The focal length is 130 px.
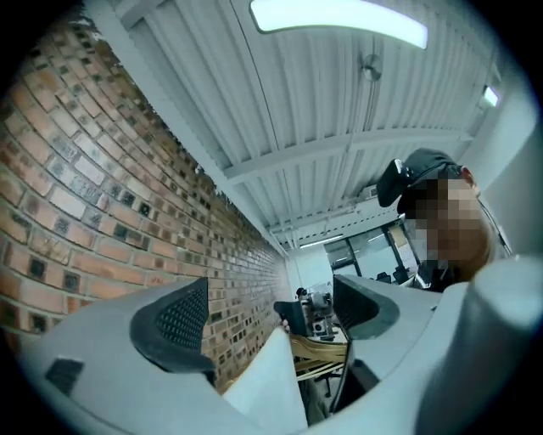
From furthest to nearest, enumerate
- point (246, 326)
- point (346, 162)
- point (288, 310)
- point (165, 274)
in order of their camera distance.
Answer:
point (346, 162) → point (246, 326) → point (165, 274) → point (288, 310)

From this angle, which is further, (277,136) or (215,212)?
(277,136)

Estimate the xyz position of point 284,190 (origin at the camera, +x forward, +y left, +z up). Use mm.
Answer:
(1959, -213, 389)

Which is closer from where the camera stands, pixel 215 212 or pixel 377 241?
pixel 215 212

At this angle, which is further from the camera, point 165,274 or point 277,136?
point 277,136

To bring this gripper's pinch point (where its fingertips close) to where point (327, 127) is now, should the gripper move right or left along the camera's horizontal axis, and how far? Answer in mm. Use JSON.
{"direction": "right", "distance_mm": 598}

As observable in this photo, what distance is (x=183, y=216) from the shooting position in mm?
573

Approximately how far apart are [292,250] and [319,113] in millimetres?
3853

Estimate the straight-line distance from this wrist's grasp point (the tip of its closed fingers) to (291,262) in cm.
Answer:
425.0

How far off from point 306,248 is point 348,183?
265.5cm

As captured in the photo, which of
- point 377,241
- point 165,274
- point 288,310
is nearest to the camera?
point 288,310

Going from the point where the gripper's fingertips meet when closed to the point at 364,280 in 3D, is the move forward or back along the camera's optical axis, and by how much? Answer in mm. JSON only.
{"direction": "back", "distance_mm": 50}

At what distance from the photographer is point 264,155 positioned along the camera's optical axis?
134.9 centimetres

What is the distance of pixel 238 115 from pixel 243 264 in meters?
1.341

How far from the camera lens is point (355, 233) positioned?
4.120 metres

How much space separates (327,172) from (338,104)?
96.0cm

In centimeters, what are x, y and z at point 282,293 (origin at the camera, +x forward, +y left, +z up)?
(240.2, -24.8, -160.9)

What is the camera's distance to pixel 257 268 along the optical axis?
4.759 feet

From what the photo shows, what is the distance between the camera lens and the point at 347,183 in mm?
2075

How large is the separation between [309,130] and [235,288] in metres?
1.622

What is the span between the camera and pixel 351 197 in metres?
2.407

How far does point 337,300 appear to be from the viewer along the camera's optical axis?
0.071 m

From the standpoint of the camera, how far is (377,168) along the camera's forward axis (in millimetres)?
1801

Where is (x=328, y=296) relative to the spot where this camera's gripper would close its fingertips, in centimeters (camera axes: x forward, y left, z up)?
(18.8, -15.0, -16.8)

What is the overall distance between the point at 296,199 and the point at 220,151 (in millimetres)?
1454

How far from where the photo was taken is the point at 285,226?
8.131 feet

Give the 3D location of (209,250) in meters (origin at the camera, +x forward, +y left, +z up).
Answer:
(0.707, 0.368, -0.206)
